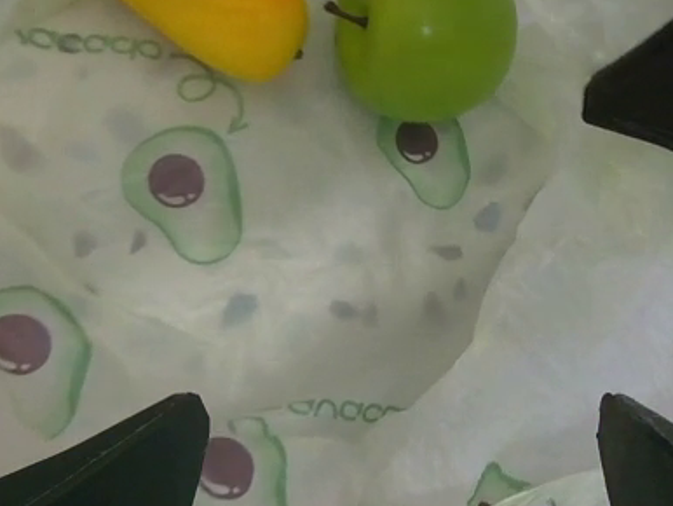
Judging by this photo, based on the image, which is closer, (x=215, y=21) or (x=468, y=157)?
(x=215, y=21)

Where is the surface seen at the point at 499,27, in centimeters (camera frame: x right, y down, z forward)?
(7.2, -9.9, 29.7)

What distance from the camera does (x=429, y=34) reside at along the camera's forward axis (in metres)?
0.285

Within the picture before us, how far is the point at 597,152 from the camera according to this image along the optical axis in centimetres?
26.7

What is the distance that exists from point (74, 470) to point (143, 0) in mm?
231

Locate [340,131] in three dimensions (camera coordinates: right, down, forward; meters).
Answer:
(0.003, -0.057, 0.330)

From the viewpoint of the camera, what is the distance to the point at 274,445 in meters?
0.297

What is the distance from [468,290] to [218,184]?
0.129 m

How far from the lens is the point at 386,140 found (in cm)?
33.6

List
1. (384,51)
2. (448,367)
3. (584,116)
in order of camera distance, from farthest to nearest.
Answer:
(448,367)
(384,51)
(584,116)

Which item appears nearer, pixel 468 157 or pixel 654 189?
pixel 654 189

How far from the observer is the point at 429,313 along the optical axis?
0.329 meters

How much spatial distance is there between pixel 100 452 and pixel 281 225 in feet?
0.683

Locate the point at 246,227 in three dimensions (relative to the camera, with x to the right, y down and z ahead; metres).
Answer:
(-0.038, -0.011, 0.309)

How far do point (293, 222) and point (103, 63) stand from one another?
0.101 metres

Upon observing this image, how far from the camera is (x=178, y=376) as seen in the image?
0.955 feet

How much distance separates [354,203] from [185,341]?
0.099m

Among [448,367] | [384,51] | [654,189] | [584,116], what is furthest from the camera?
[448,367]

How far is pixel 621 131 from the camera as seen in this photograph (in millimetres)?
194

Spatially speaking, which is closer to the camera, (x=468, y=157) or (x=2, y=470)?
(x=2, y=470)

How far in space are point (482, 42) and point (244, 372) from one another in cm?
17.5

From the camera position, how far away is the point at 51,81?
0.970 ft

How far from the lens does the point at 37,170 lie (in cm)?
28.9
